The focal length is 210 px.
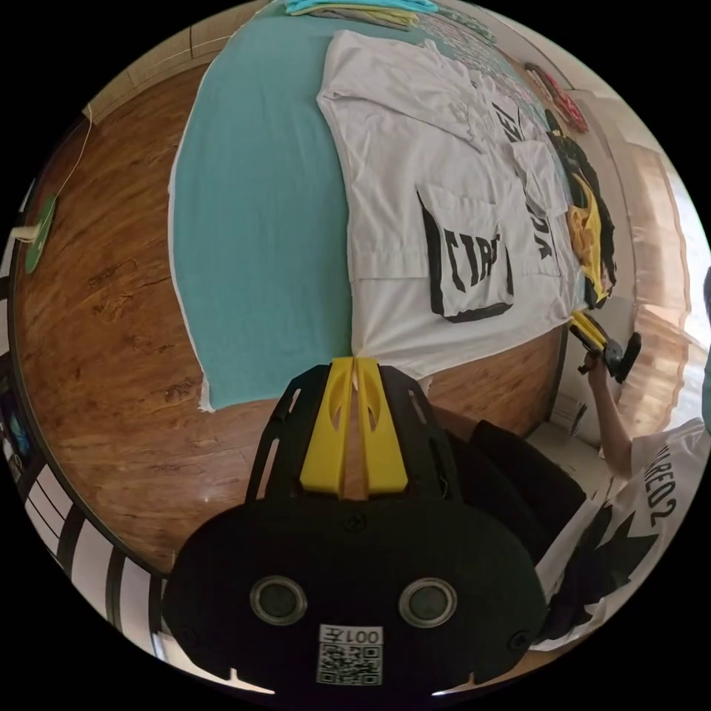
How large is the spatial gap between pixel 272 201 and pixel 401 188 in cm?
13.2

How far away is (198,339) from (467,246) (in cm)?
31.5

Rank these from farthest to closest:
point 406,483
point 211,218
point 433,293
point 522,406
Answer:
1. point 522,406
2. point 433,293
3. point 211,218
4. point 406,483

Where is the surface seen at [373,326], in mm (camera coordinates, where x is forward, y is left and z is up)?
(208, -15, 36)

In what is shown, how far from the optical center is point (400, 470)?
0.065 metres

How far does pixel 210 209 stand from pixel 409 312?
22.3 centimetres

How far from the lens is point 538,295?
30.1 cm

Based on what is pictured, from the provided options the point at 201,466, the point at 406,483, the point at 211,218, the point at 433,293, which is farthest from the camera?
the point at 201,466

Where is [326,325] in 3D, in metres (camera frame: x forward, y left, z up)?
(0.197, 0.030, 0.035)

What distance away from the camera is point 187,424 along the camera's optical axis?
2.262ft

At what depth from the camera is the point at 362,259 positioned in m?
0.184

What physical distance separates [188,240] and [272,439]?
189 mm

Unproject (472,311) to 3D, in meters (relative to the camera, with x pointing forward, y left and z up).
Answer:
(0.245, -0.149, 0.066)

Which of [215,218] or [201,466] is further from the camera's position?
[201,466]

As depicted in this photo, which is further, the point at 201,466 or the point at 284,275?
the point at 201,466

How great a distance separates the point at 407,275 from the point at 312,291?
0.099 metres

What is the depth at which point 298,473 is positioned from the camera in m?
0.063

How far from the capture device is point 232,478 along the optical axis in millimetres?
824

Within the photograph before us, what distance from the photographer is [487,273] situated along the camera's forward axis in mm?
239

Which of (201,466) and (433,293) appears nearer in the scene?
(433,293)

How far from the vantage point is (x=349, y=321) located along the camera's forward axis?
204 mm

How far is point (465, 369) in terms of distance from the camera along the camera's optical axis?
1.180 metres

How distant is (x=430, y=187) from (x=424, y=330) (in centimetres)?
17.3
